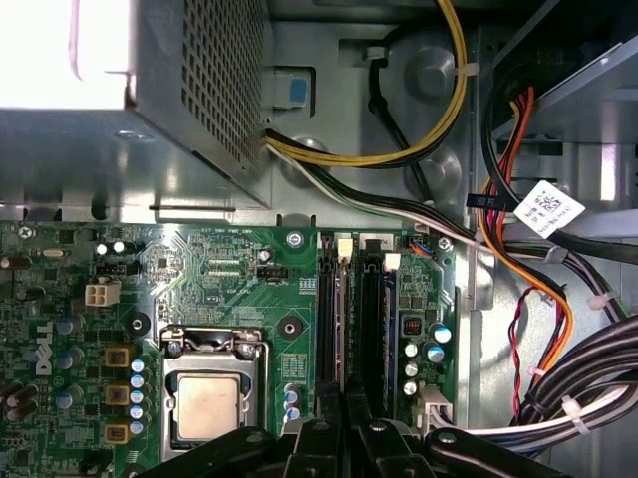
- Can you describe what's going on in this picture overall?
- The camera is looking down into an open computer case with a green motherboard and a perforated metal box at the upper left. Bundles of black, yellow, orange and other coloured cables run across the upper middle and right side of the case. A black gripper reaches in from the bottom edge.
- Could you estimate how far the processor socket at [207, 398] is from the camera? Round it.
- 0.18 m
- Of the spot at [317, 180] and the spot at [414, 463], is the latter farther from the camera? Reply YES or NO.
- NO
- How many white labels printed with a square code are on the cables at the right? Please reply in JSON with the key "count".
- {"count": 1}
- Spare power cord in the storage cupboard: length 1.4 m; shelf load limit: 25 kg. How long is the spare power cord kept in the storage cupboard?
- The spare power cord is 1.4 m long.
